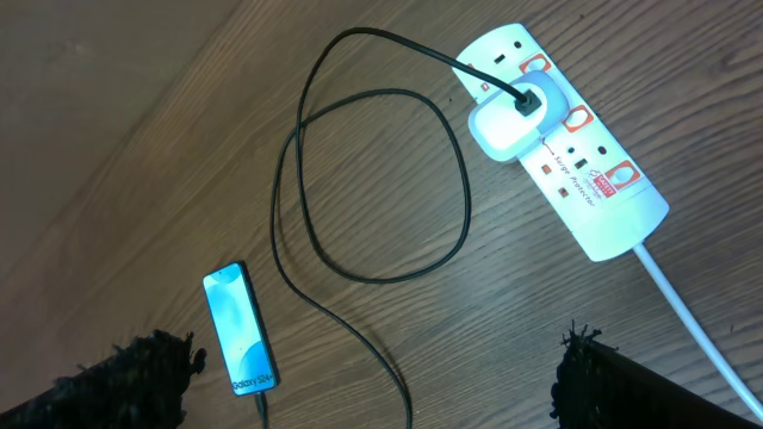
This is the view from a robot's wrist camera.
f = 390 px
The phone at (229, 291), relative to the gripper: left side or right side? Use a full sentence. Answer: To center on the phone at (229, 291), the arm must translate left.
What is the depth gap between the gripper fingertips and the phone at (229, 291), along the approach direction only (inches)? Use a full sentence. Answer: Along the tool axis, the phone at (229, 291) sits beyond the tool tip by 12.9 inches.
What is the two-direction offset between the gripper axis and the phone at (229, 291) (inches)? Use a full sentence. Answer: In the tool frame, pointing the fingers straight at the phone at (229, 291) calls for a shift of 7.4 inches to the left and 8.7 inches down.
